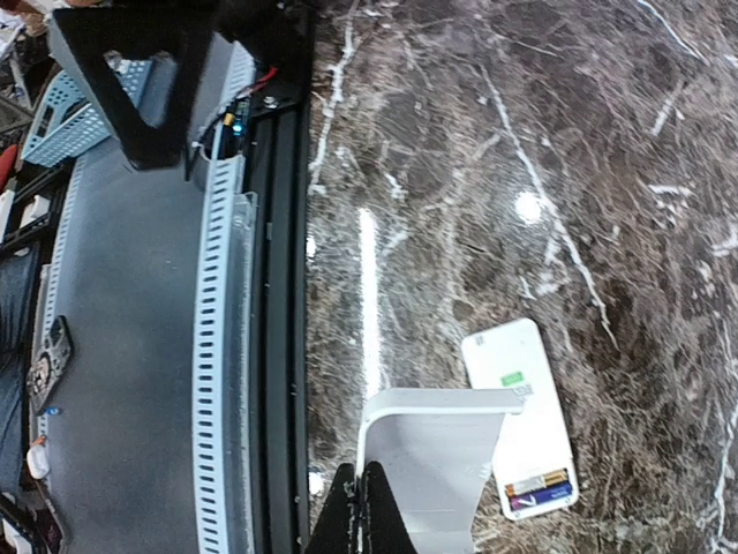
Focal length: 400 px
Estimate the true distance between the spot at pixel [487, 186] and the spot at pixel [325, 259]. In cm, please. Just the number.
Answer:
14.8
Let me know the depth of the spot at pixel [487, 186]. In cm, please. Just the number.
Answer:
30.2
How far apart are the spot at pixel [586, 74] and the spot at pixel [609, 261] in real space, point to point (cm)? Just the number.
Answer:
18.2
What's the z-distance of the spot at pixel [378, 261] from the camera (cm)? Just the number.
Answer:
31.9
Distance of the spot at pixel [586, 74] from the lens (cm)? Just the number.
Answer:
29.1
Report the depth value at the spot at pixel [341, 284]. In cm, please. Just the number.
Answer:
32.6
